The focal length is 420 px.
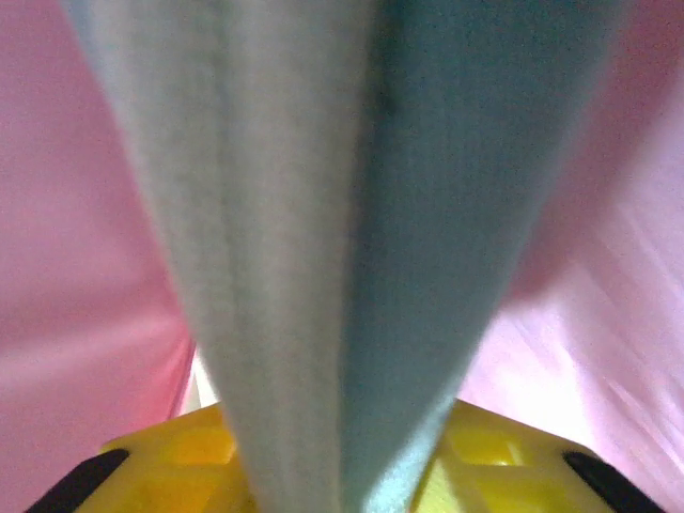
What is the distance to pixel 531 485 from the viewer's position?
59 millimetres

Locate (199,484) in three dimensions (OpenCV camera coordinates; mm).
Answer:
(-20, 32, 59)

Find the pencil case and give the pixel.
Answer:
(342, 215)

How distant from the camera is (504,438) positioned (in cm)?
7.1

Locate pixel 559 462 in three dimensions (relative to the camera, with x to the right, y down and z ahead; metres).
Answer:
(0.032, 0.030, 0.061)

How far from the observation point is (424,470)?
2.72 inches

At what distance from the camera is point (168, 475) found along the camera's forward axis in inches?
2.34

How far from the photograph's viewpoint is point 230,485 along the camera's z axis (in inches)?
2.21

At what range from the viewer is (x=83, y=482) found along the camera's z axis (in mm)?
56

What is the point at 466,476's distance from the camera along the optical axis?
5.8cm

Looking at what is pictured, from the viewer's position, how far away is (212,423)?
2.88 inches

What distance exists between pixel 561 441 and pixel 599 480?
10 millimetres
